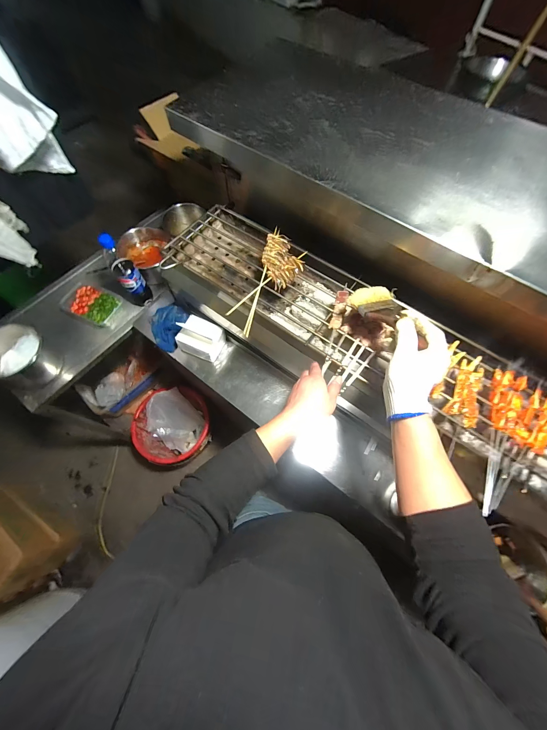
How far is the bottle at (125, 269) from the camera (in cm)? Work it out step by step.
Edge pixels: (98, 235), (148, 302)
Physical size ≈ 23.8 cm
Size in pixels = √((148 − 98)² + (302 − 235)²) = 84 px
Focal length ≈ 270 px
Distance from the camera = focal length × physical size / size in pixels = 270 × 23.8 / 84 = 76.5 cm
